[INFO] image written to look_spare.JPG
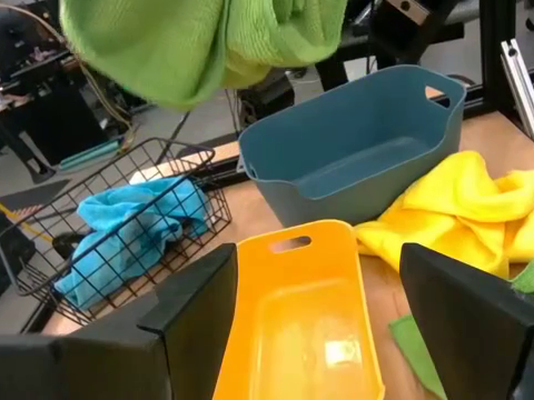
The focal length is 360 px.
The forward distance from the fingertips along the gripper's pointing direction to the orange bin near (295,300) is 0.251 m.
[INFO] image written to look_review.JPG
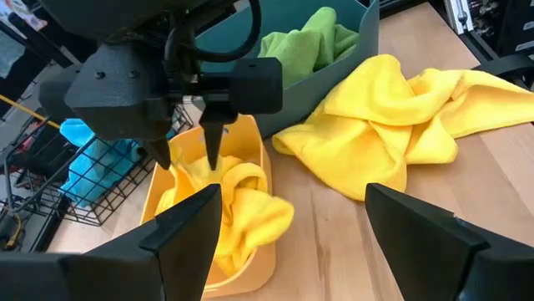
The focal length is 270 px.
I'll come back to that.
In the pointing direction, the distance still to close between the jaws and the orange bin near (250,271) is 0.106 m.
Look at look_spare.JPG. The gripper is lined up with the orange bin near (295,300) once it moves 0.001 m to the left and 0.188 m down.
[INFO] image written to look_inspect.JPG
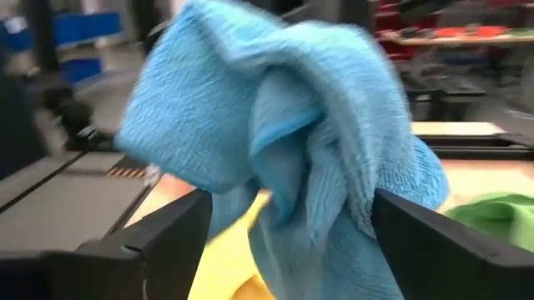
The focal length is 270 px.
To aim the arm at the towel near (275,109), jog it 0.008 m to the left and 0.037 m up.
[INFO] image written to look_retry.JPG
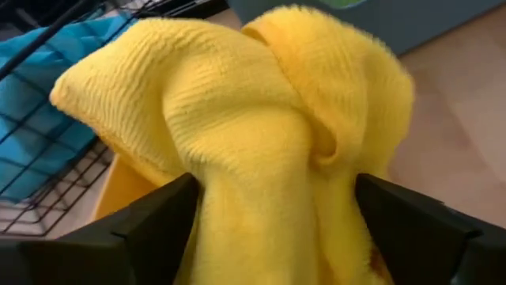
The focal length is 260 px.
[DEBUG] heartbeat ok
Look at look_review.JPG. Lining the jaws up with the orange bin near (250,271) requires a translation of 0.029 m to the left and 0.139 m down.
